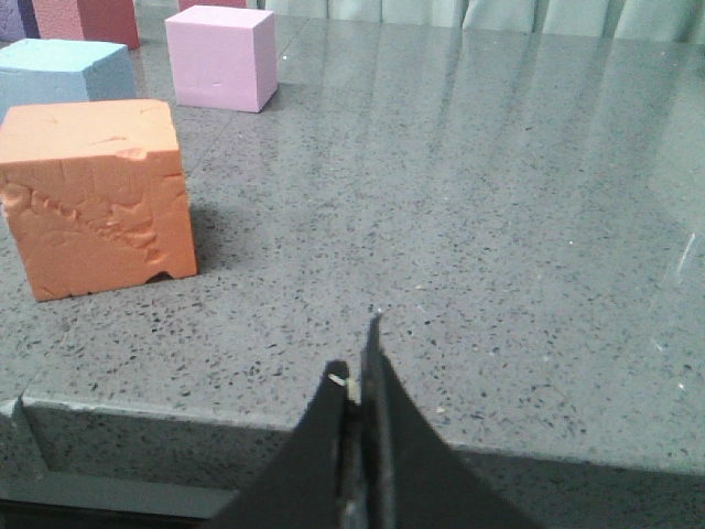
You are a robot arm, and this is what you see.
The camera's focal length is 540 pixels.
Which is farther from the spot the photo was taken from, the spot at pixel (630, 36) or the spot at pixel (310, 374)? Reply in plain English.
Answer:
Of the two, the spot at pixel (630, 36) and the spot at pixel (310, 374), the farther is the spot at pixel (630, 36).
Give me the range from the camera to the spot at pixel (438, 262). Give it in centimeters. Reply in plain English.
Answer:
Along the camera's viewing axis, the spot at pixel (438, 262) is 25.5 centimeters out.
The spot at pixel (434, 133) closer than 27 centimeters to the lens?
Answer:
No.
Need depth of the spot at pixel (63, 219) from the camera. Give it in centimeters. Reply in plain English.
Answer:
The spot at pixel (63, 219) lies at roughly 20.4 centimeters from the camera.
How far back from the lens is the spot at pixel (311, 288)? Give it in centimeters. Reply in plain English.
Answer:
Judging by eye, the spot at pixel (311, 288) is 23.4 centimeters from the camera.
